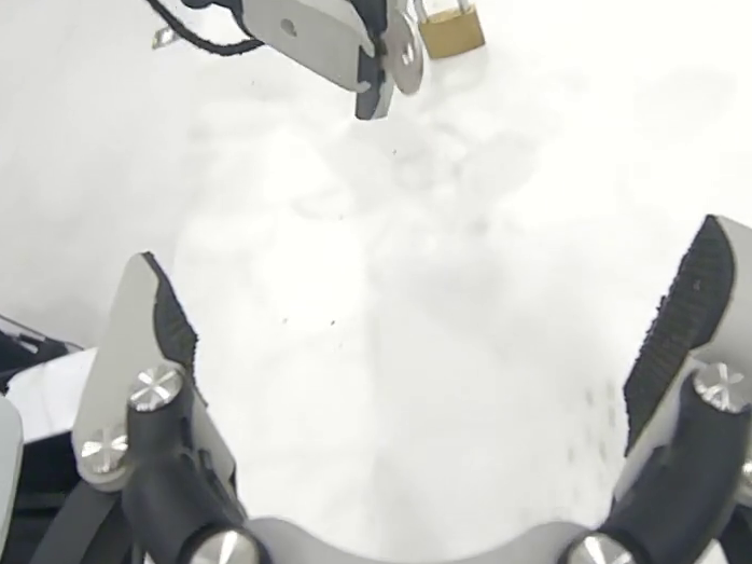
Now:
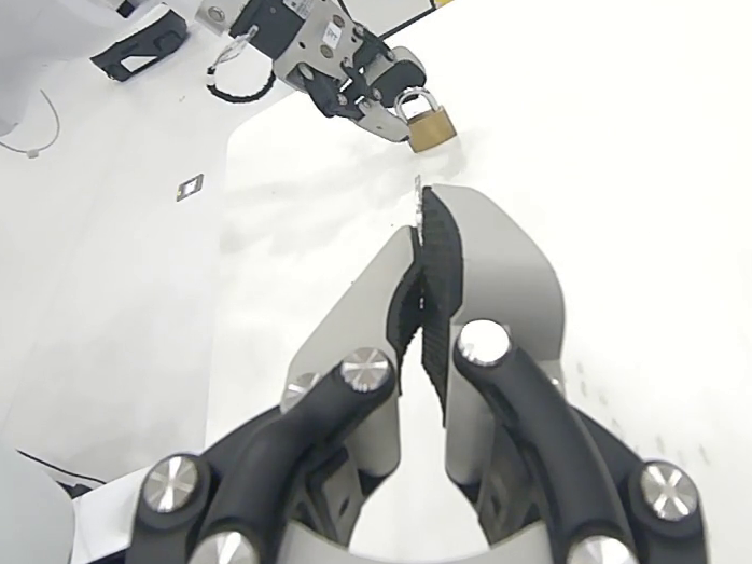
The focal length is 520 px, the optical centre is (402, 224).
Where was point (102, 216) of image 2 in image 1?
[72, 57]
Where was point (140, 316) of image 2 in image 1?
[111, 173]
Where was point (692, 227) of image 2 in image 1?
out of view
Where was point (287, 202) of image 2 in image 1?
[271, 97]
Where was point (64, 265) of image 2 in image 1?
[30, 108]
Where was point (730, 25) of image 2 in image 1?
out of view
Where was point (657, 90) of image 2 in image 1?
[750, 26]
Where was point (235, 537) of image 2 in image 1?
on the gripper
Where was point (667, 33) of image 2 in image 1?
out of view
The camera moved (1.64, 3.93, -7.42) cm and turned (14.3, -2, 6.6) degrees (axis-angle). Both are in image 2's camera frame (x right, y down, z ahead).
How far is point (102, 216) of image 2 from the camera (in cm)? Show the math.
Same point in image 1: (72, 57)
Lens distortion: too large to triangulate
Depth ≈ 236.1 cm
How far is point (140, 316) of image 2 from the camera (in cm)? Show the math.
Same point in image 1: (111, 173)
Lens distortion: too large to triangulate
Depth ≈ 174.6 cm
